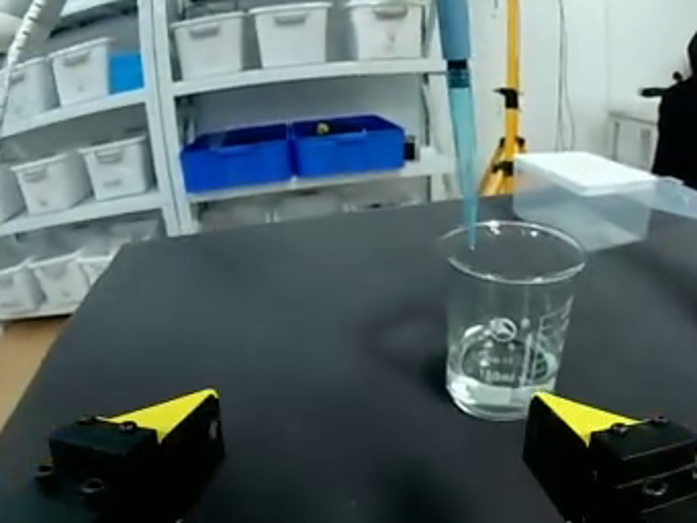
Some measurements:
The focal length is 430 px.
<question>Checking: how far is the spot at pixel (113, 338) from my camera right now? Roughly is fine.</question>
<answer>11 inches</answer>
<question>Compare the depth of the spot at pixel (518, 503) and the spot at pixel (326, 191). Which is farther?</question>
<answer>the spot at pixel (326, 191)</answer>
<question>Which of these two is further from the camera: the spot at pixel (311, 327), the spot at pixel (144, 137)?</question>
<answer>the spot at pixel (144, 137)</answer>
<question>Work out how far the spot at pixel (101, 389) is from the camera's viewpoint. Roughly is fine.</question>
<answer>9 inches</answer>
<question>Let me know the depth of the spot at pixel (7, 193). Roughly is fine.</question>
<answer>59 inches</answer>
